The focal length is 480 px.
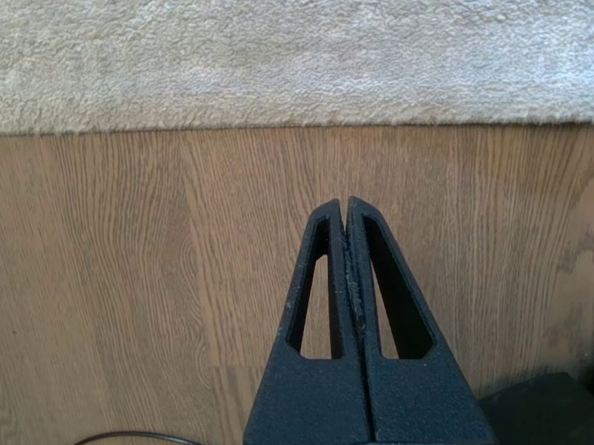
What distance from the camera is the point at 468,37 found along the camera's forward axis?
1.302 ft

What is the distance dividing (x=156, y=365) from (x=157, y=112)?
298 mm

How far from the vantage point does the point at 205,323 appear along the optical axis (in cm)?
52.8

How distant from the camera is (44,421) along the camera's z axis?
23.55 inches

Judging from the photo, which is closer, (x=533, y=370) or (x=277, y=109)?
(x=277, y=109)

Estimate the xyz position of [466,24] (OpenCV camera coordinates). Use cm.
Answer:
(14.0, -16.4, 39.3)

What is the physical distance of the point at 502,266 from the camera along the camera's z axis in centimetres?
48.7

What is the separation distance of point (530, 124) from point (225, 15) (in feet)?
0.942

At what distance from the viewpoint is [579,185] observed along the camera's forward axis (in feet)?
1.480

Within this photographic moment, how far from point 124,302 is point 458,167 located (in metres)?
0.379

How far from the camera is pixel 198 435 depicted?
0.592m

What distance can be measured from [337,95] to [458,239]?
0.190 meters

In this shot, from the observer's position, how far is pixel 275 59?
1.347ft

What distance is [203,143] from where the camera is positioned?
44.9 centimetres

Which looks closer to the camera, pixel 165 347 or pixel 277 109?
pixel 277 109

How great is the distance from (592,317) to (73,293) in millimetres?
569

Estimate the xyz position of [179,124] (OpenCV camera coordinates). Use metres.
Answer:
(-0.107, -0.089, 0.436)

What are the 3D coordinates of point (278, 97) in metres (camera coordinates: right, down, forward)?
(-0.016, -0.109, 0.421)

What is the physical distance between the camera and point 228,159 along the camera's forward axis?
17.90 inches

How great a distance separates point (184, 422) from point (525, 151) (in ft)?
1.628
